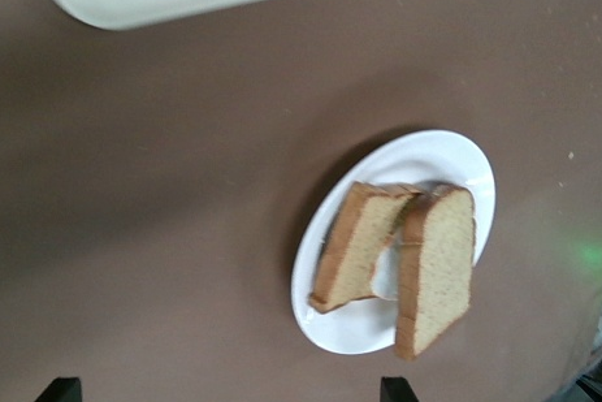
Turn this picture through a half turn: is the white plate at <425, 158> then on the left or right of it?
Options: left | right
left
A person stands in front of the camera, facing it. Which of their hands, right or left, is farther from the white plate at <425, 158>?
Options: left | right
right
